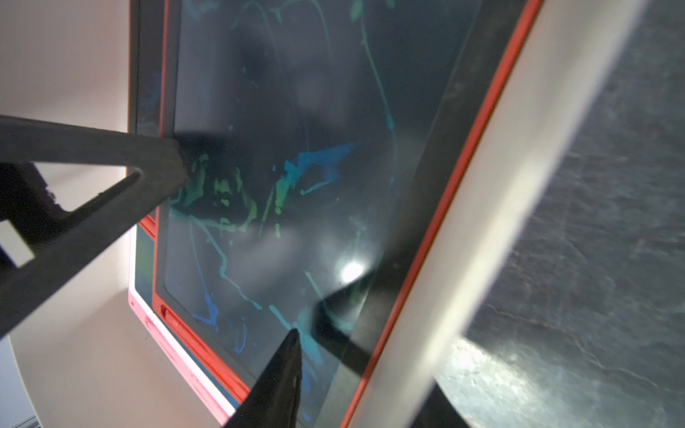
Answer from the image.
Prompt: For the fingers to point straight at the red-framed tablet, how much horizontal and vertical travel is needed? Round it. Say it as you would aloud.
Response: left one centimetre, up eight centimetres

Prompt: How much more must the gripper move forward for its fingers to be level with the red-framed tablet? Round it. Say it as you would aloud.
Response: two centimetres

